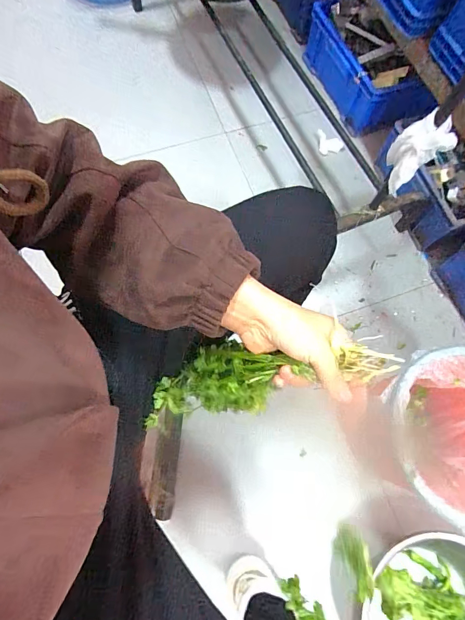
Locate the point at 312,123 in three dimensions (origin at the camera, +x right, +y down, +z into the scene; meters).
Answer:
(0.221, -0.513, 0.978)

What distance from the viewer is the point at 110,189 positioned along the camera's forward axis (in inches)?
10.52

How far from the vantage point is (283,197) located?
1.398 ft

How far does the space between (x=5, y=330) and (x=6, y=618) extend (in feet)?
0.41

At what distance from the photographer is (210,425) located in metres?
0.77

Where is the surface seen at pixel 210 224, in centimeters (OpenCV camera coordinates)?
(-1.8, -7.1, 29.5)

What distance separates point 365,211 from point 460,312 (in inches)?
14.41

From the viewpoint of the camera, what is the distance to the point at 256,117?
3.150ft

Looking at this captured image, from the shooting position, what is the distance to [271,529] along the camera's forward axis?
700mm

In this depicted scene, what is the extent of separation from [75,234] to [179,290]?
0.09 metres

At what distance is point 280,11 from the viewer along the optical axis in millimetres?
1121

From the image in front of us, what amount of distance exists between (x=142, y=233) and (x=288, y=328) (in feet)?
0.45

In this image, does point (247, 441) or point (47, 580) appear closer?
point (47, 580)

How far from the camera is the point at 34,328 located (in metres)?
0.19

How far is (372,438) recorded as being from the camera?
2.396 ft

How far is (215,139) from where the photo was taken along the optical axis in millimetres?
1060

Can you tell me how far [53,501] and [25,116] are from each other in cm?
24.4

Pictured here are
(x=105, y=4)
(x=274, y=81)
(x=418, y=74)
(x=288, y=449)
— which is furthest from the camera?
(x=105, y=4)

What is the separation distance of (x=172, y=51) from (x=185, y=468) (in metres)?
1.21

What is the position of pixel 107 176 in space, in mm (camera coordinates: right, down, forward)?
(-93, -100, 265)

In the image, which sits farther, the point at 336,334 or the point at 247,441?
the point at 247,441

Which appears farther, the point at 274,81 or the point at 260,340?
the point at 274,81

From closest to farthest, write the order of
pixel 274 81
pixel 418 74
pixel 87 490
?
pixel 87 490 → pixel 418 74 → pixel 274 81
